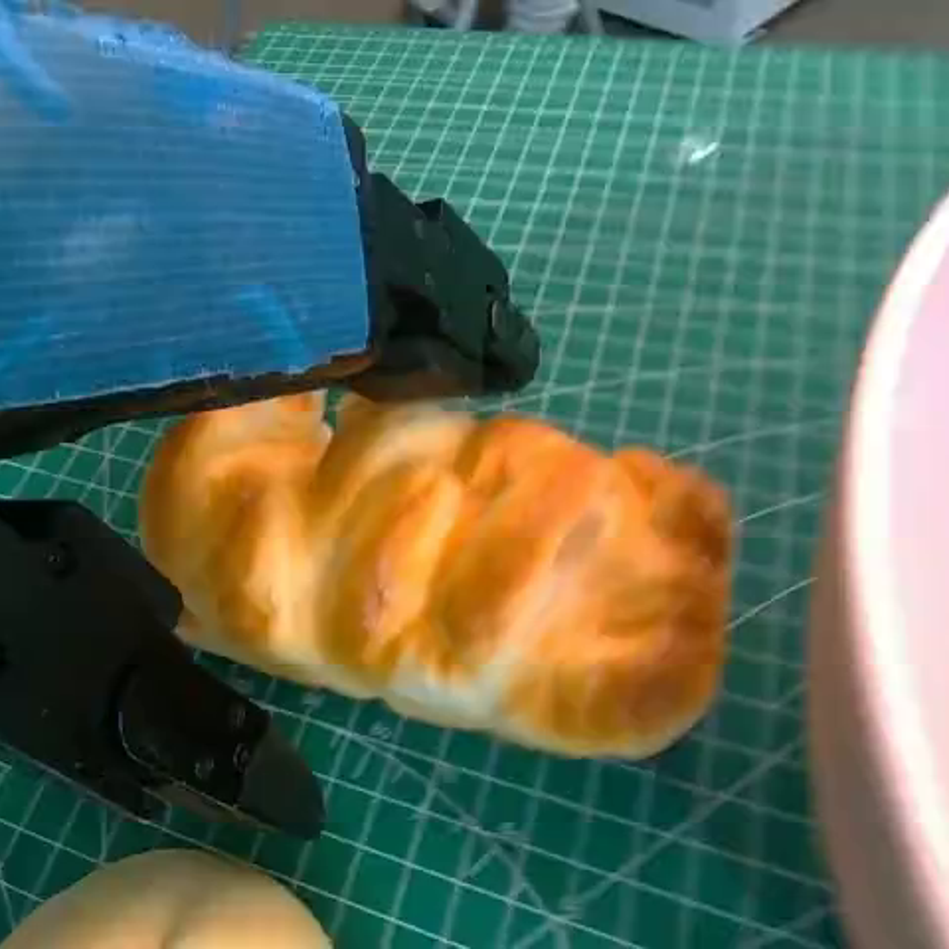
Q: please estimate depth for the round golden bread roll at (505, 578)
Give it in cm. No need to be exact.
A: 13cm
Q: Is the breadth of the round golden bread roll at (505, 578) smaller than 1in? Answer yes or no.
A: no
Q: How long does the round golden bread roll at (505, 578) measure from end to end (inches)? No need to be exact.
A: 4in
